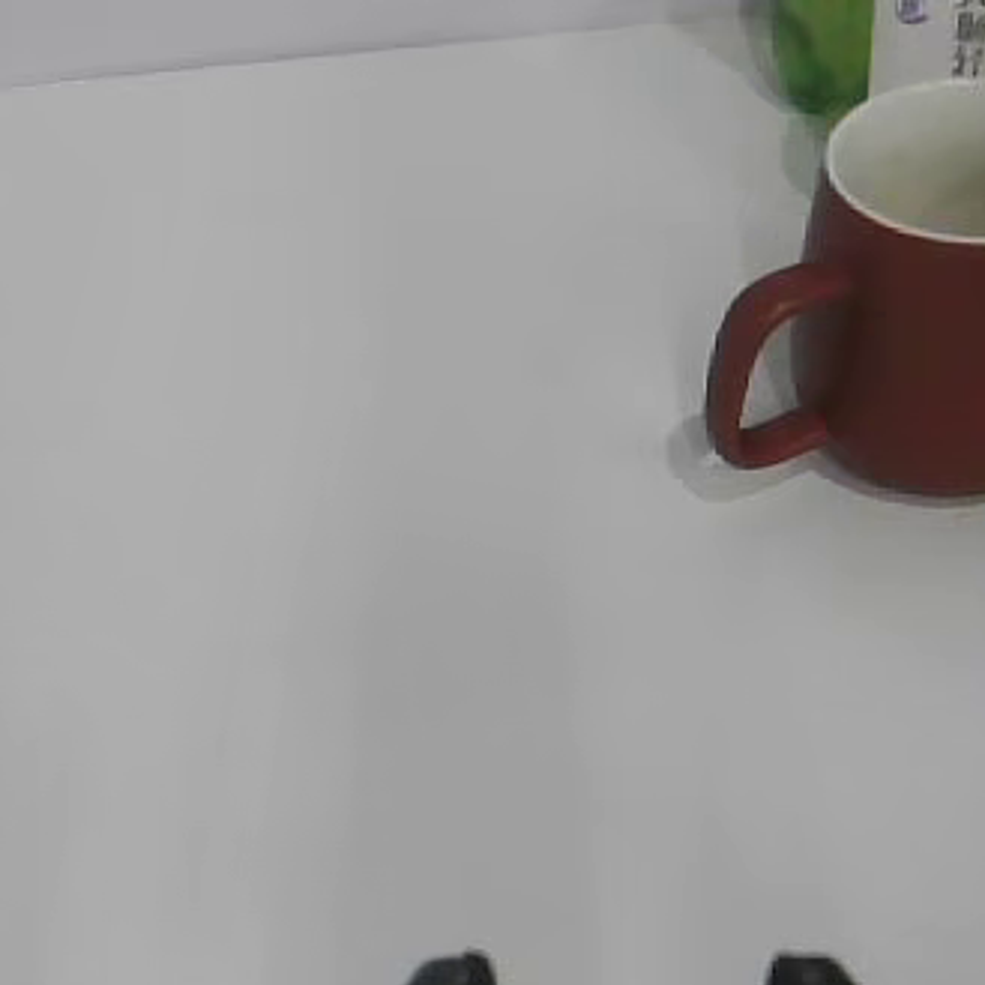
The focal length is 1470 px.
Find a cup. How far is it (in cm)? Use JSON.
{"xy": [956, 297], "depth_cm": 35.2}
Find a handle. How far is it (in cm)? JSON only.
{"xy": [782, 297], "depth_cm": 36.0}
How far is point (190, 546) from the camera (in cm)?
41.2
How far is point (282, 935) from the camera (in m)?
0.33
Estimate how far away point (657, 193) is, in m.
0.52
